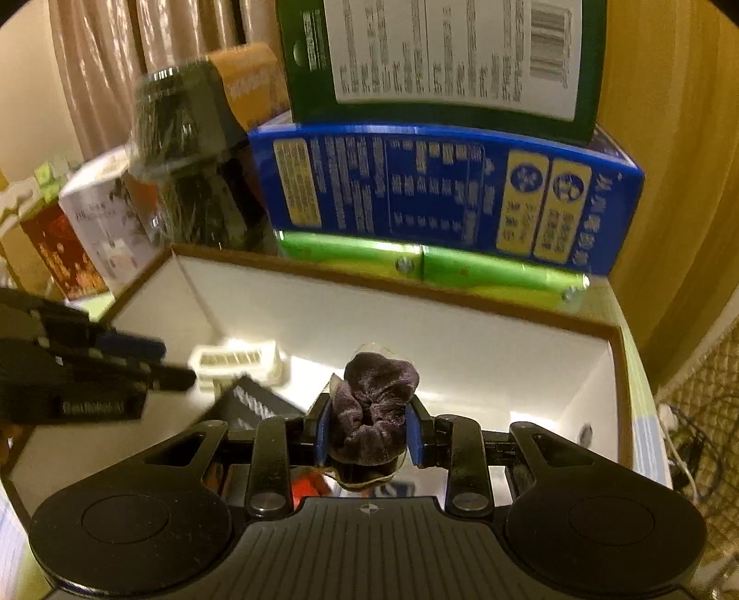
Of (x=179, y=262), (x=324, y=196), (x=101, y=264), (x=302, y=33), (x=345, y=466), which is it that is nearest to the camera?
(x=345, y=466)

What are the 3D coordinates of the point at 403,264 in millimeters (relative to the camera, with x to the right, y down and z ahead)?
(27, -42, 262)

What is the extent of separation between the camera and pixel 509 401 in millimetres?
240

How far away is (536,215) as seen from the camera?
0.201m

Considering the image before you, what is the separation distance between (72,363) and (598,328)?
0.268 meters

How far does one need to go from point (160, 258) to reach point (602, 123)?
1.626 feet

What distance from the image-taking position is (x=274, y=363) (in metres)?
0.275

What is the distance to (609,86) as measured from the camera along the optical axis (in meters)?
0.259

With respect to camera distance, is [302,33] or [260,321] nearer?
[302,33]

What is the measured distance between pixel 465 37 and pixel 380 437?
0.207m

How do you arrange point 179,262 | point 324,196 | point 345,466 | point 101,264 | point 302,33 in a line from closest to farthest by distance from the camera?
point 345,466
point 302,33
point 324,196
point 179,262
point 101,264

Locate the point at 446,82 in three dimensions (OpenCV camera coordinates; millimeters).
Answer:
(46, -139, 163)

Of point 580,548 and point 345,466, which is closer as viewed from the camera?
point 580,548

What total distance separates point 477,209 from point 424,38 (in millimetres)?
117

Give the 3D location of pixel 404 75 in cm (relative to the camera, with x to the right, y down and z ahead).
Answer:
(2.1, -14.5, 16.8)

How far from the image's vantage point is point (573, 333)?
172 mm

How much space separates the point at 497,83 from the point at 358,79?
84mm

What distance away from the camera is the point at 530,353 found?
0.642ft

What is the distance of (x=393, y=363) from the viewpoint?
0.136 meters

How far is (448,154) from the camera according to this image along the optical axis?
192mm

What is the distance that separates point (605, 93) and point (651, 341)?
1.714 feet

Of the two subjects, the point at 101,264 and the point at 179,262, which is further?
the point at 101,264

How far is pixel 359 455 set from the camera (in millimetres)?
119
